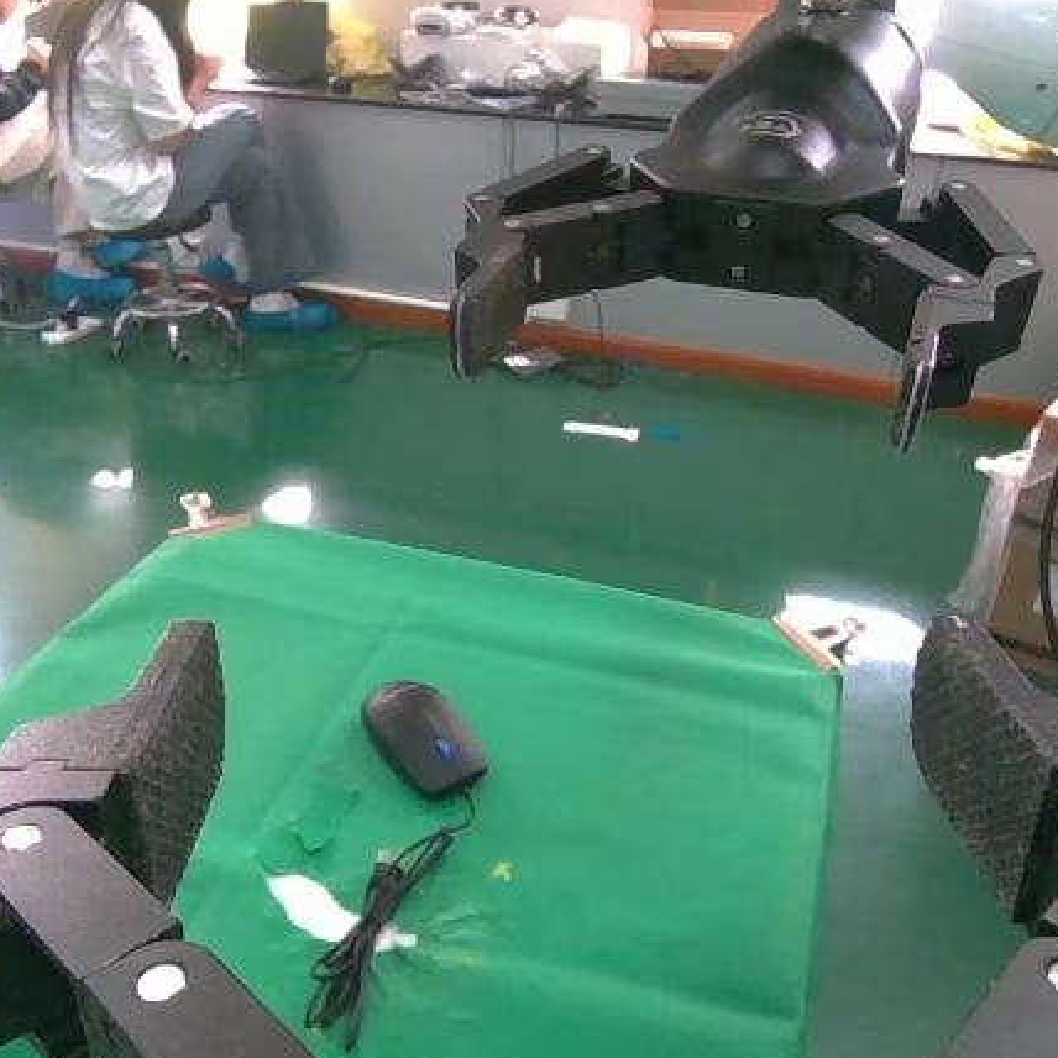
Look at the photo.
Input: For my lab report, what is the width of the mouse, in m? Digits only.
Output: 0.063
Input: depth from camera for the mouse
(in m) Digits only.
Output: 0.723
